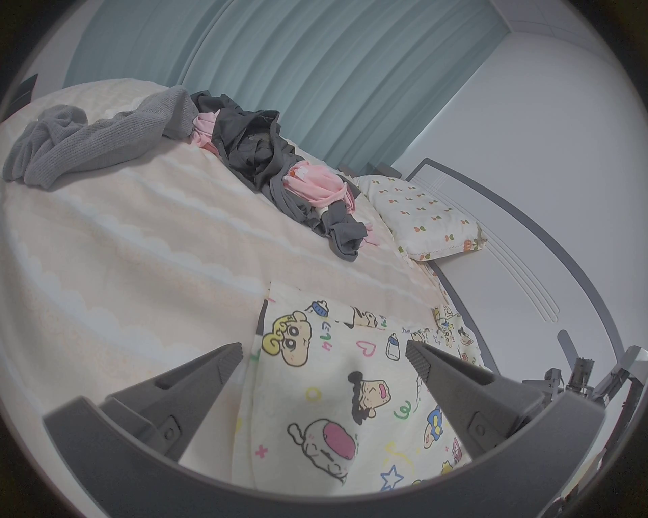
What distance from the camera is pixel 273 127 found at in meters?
0.240

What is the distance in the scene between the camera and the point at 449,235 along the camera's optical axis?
1.832 feet

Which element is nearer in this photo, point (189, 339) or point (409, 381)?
point (189, 339)

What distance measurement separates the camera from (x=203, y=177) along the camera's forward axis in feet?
0.673

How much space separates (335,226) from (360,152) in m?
1.334

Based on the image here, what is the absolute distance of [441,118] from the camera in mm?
951

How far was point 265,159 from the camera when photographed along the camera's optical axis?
0.255 meters

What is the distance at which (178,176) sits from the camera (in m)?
0.176

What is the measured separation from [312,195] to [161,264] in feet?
0.709

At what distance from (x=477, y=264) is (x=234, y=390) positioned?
819 mm

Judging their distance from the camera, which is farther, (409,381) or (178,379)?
(409,381)

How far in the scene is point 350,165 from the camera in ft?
4.495

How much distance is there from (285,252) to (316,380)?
0.461 feet

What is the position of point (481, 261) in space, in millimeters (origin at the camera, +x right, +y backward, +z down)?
(625, -542, 9)

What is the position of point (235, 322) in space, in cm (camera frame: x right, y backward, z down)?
(-6.4, -11.6, 4.7)

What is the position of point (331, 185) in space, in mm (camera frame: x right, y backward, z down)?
(14, -269, -119)

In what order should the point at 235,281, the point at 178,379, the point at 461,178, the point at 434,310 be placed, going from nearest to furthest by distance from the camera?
the point at 178,379 → the point at 235,281 → the point at 434,310 → the point at 461,178

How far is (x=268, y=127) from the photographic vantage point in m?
0.249

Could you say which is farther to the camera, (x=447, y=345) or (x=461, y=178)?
(x=461, y=178)

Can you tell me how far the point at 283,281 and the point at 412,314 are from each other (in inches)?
9.85

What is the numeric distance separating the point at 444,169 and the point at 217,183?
1143 mm

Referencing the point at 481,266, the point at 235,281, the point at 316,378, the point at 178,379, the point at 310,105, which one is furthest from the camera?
the point at 310,105

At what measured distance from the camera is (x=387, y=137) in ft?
3.906
